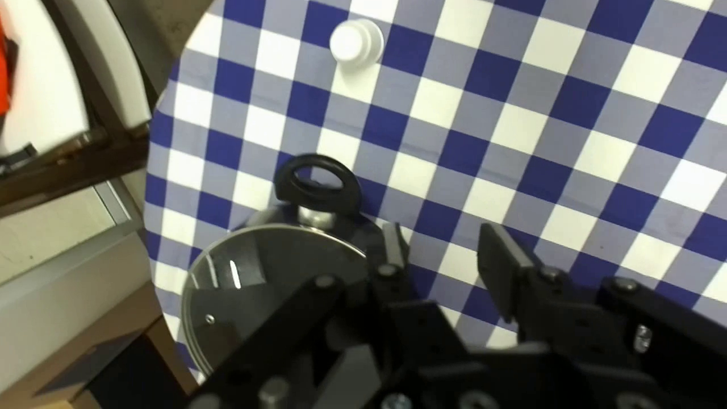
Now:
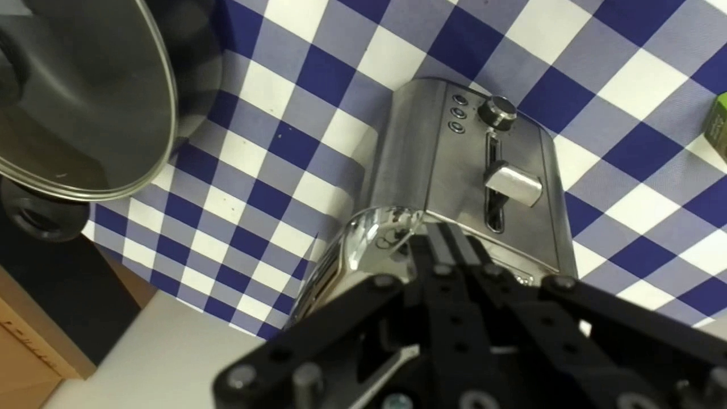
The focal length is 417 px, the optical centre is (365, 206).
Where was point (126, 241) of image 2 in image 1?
out of view
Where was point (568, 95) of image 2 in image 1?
[680, 297]
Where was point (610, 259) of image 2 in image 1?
out of view
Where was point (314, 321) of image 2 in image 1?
on the gripper
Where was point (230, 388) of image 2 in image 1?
on the gripper
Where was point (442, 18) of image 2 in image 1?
[572, 260]
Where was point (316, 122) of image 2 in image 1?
[480, 338]
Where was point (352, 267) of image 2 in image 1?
out of view
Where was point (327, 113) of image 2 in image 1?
[488, 330]
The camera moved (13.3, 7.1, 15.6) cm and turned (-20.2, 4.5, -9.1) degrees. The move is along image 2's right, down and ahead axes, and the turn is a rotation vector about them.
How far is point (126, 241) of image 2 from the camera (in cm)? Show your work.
In image 1: out of view, so can't triangulate
Estimated depth ≈ 57.7 cm
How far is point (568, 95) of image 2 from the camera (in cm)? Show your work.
In image 1: (680, 297)
Lens distortion: small
With the camera's turn undone = (680, 297) rotated by (20.2, -4.5, 9.1) degrees = (617, 190)
Shift in y = 190 − 95 = 95 px
Pixels from centre = 190 − 206 = -16 px
Depth = (focal length × move down − pixels from centre × move ahead) / shift = (417 × 7.1 − (-16) × 15.6) / 95 = (2960.7 − (-249.6)) / 95 = 3210.3 / 95 = 33.8 cm
